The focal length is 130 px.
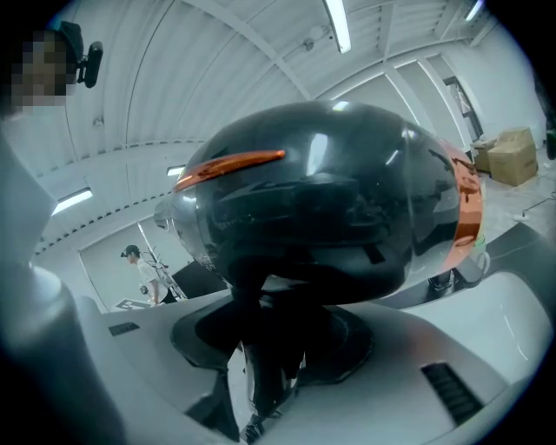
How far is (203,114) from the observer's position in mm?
1471

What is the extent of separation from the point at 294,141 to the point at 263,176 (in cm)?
2.5

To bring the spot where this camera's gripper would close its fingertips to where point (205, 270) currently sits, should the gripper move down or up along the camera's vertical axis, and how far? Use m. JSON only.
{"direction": "down", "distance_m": 0.376}

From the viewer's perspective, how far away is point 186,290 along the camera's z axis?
0.866 metres

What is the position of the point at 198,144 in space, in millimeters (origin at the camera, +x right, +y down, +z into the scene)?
(-1460, -1455, 2030)

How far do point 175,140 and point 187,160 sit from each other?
0.455 metres

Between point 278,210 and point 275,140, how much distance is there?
37 mm

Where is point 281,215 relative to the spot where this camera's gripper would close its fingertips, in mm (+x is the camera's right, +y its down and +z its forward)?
(9, -56, -46)

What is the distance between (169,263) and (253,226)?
11.001ft

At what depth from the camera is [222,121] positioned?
1.840m

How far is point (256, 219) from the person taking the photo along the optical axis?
0.204 feet

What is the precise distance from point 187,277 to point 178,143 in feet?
7.154

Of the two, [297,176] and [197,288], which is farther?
[197,288]

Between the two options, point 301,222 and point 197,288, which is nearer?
point 301,222

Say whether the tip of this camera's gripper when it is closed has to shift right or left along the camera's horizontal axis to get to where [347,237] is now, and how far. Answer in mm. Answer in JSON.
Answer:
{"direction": "right", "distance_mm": 40}

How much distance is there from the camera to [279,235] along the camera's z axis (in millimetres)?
62

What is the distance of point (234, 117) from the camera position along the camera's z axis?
1.915m

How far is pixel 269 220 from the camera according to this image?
6.1 cm

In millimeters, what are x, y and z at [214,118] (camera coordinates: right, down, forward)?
(-1012, -1683, 1678)

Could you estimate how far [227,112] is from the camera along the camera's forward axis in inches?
66.97

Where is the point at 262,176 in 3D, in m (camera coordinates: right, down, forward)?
(-0.007, -0.022, 0.061)

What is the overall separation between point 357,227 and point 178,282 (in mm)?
1246

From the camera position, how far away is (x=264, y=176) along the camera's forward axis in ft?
0.200

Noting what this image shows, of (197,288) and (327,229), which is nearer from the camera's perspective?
(327,229)

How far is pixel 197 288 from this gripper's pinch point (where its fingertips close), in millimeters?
1172
